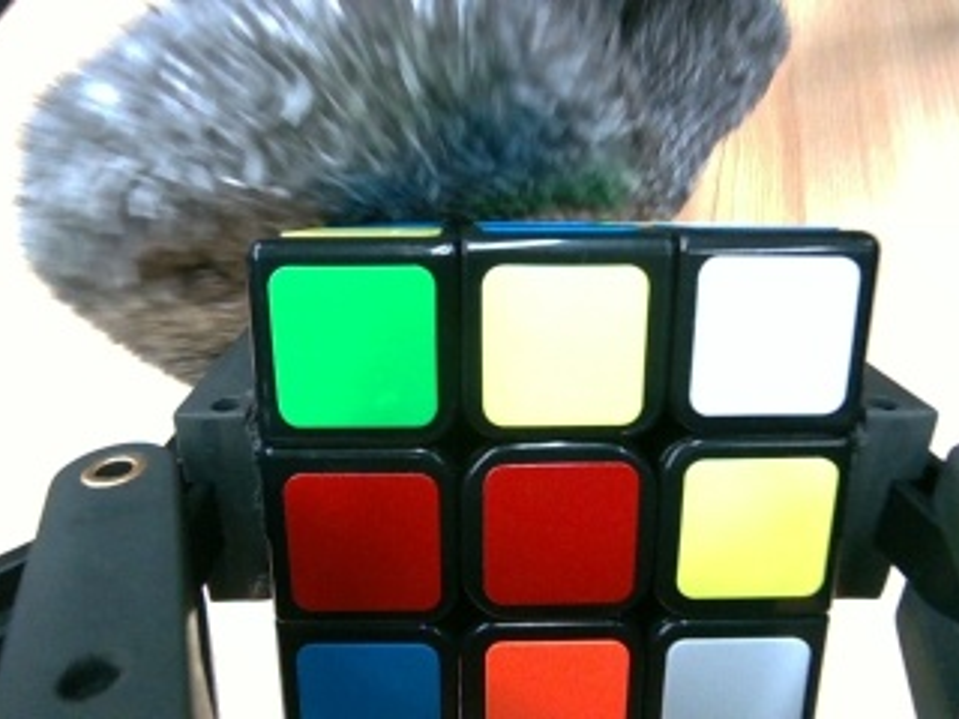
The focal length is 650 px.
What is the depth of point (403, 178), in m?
0.09
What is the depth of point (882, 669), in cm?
14.6
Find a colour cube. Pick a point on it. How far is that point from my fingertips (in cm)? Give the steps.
Where the fingertips would meet: pixel (505, 331), depth ≈ 10.8 cm
Colour cube: pixel (558, 414), depth ≈ 7.2 cm
Forward = object depth − fingertip depth = 7.2 − 10.8 = -3.6 cm
Right of the fingertips ≈ 0.4 cm
Down from the fingertips ≈ 1.1 cm
Total distance = √(forward² + right² + down²) = √((-3.6)² + 0.4² + 1.1²) = 3.8 cm
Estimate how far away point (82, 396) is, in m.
0.25
